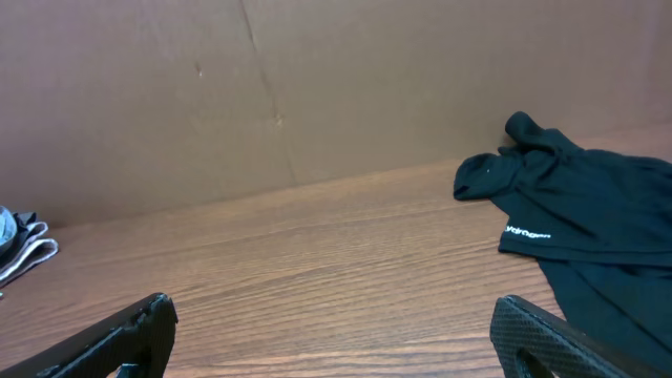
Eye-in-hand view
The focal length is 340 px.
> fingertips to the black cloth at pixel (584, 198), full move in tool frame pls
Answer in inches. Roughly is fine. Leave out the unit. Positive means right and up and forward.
(11, -4, 11)
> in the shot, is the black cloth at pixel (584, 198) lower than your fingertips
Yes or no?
no
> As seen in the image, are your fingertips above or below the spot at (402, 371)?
above
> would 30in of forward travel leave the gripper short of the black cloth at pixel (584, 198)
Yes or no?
no
